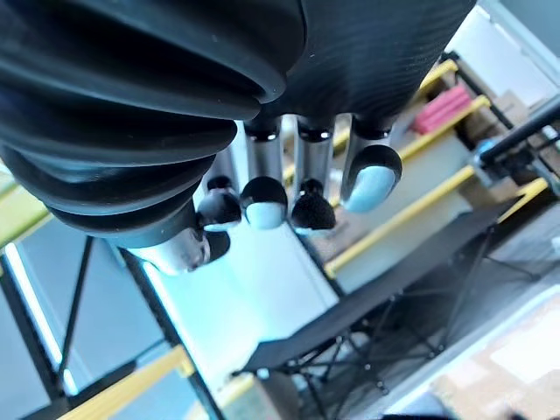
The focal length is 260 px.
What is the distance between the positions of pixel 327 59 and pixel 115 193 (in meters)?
0.061

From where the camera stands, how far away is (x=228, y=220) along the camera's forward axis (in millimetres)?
112

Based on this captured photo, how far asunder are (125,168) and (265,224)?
68 millimetres

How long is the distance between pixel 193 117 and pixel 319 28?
0.033 meters

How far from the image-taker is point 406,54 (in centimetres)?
6.5

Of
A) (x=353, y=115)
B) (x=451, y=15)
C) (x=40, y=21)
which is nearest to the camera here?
(x=40, y=21)

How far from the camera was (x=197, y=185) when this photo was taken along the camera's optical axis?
0.087m

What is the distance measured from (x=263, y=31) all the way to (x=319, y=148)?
7.7 centimetres

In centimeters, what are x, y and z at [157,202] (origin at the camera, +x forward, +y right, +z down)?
(7.1, -3.1, -0.5)

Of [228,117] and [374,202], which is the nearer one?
[228,117]

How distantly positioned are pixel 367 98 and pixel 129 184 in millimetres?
74

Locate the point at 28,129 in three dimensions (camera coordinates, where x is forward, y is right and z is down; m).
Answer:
(0.043, -0.041, -0.015)

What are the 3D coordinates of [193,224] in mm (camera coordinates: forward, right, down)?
(110, -34, 1)

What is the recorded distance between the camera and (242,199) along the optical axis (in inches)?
4.50

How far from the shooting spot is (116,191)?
62 millimetres

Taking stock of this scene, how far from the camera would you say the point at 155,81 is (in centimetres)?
4.5

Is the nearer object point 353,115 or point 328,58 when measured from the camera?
point 328,58

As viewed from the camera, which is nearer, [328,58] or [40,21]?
[40,21]

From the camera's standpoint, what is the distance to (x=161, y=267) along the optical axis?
0.396 feet

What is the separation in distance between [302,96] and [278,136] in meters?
0.039

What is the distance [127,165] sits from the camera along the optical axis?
54mm

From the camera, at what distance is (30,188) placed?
59 mm

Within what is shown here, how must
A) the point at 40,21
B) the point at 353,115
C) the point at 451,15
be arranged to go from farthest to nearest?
the point at 353,115 > the point at 451,15 > the point at 40,21
